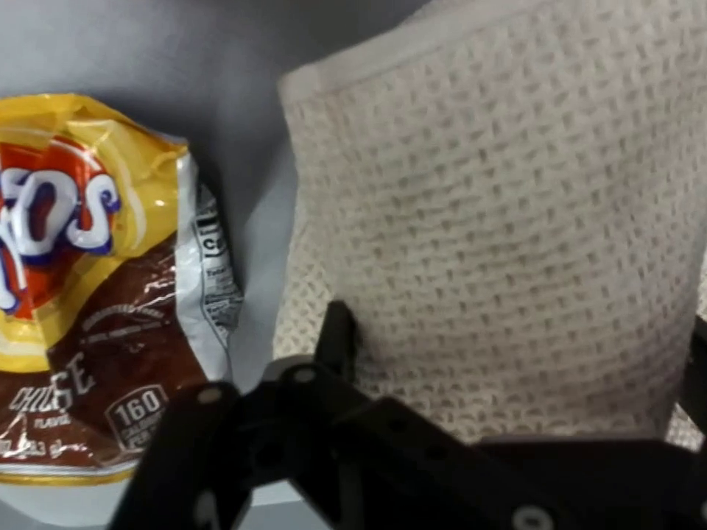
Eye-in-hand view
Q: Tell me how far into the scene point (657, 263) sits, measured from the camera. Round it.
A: 11 centimeters
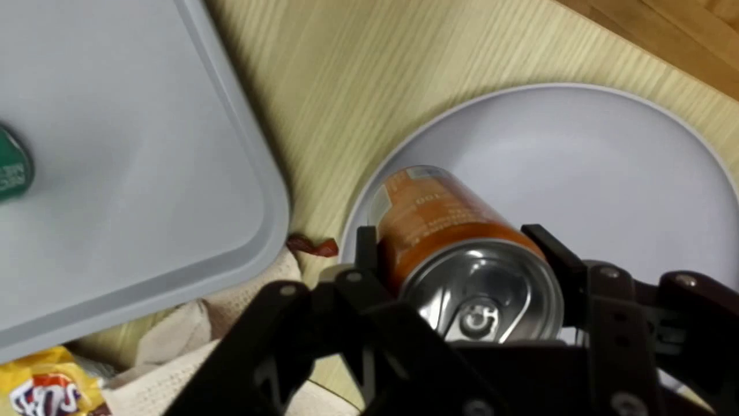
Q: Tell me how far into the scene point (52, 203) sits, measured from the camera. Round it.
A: 29 centimeters
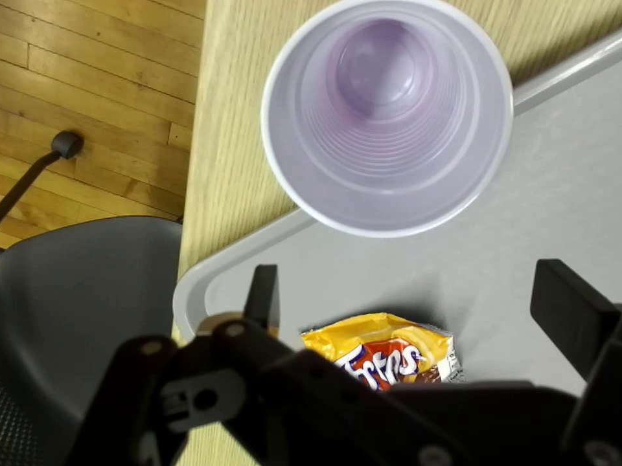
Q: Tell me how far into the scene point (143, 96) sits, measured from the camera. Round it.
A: 106 centimeters
